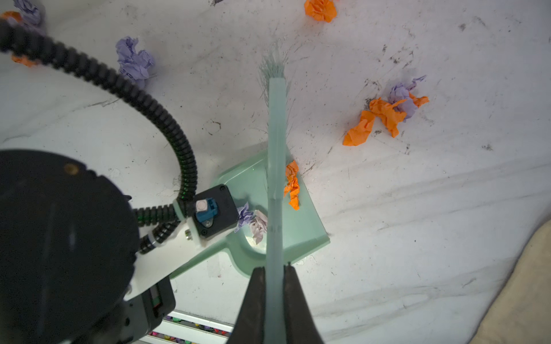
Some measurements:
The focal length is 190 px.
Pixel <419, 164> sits 255 mm from the camera.
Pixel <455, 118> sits 248 mm from the camera.
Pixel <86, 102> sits 287 mm from the camera.
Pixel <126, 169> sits 288 mm from the camera.
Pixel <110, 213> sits 83 mm from the camera.
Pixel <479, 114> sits 246 mm from the camera.
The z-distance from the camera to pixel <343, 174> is 263 mm.
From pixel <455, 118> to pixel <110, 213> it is 355 mm.
